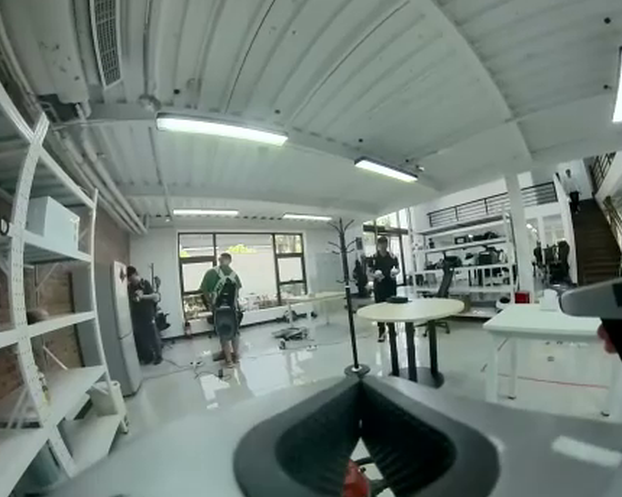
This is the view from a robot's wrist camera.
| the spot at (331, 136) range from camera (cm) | 268 |
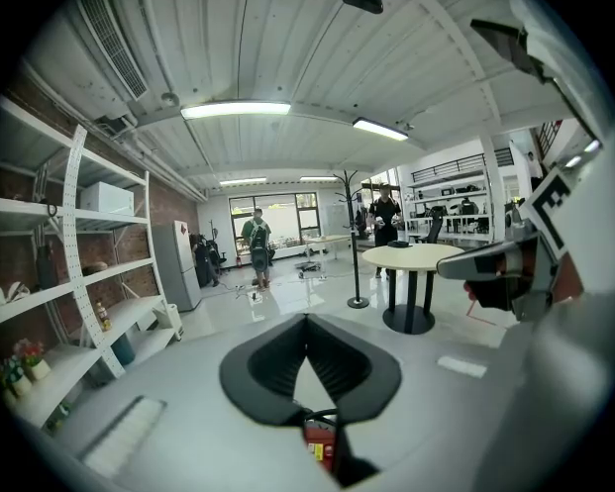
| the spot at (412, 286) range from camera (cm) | 107 |
